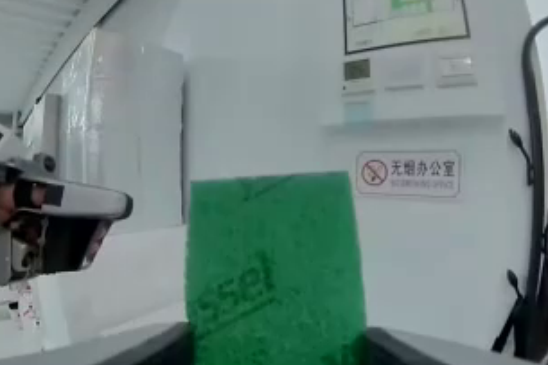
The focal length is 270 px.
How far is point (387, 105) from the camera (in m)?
0.60
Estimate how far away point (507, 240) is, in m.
0.47
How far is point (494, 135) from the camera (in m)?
0.48
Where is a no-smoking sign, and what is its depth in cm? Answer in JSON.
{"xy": [405, 173], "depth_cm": 62.2}
